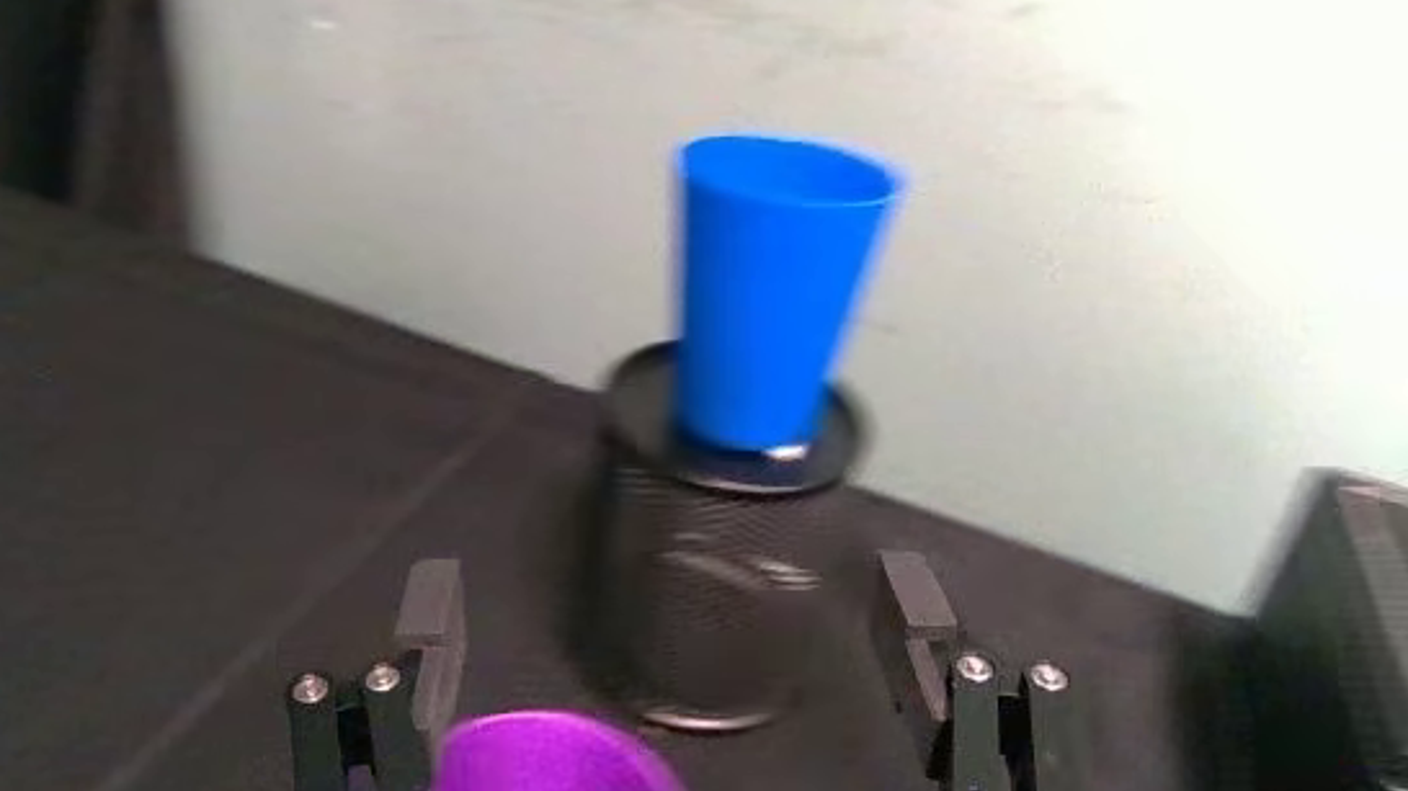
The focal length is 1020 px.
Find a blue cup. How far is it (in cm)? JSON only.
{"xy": [782, 215], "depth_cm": 26.2}
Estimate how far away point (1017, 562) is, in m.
0.41
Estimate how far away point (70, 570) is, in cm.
35.4
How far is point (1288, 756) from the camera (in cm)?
28.9
